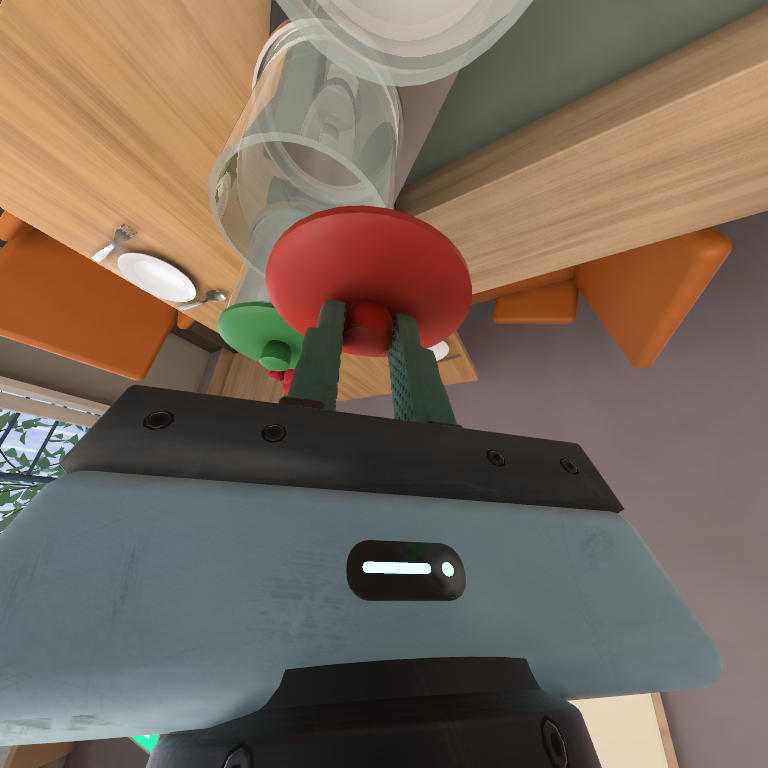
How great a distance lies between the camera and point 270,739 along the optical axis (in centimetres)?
2.8

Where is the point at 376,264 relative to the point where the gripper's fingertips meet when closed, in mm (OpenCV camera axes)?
(6, -20, -27)

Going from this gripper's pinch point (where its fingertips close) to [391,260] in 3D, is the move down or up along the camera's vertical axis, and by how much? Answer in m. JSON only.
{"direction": "up", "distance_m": 0.021}

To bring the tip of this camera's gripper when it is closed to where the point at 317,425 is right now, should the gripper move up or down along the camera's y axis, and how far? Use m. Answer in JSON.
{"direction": "down", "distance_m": 0.040}

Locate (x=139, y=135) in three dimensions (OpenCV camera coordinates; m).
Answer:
(-0.379, -0.385, 0.447)

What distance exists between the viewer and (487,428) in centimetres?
120.8

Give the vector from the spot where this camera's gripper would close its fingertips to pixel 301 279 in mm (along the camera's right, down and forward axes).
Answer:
(-29, -17, -17)

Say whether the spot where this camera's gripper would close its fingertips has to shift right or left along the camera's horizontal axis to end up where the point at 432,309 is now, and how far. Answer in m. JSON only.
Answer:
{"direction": "right", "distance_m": 0.033}

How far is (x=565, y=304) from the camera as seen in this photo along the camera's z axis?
1.000m

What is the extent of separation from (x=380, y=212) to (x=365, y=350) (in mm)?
61

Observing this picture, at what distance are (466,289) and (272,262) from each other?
88 mm

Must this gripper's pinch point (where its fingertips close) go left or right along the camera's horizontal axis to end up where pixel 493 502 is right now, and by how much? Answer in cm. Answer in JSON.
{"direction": "right", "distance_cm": 3.2}

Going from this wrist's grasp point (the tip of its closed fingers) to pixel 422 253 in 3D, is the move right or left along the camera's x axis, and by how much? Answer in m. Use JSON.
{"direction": "right", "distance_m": 0.024}

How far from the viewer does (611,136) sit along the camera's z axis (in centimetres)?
33.4

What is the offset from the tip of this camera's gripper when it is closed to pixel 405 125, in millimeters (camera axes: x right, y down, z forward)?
(30, -227, 138)

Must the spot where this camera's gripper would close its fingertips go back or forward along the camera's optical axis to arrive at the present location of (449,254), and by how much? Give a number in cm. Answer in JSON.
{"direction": "back", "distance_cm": 3.1}

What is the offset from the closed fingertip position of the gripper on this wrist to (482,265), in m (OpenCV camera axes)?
(0.184, -0.180, 0.363)

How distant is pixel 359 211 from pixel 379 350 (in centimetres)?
6.1

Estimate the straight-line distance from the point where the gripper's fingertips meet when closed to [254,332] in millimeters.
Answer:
143

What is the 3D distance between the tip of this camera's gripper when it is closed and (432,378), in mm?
56
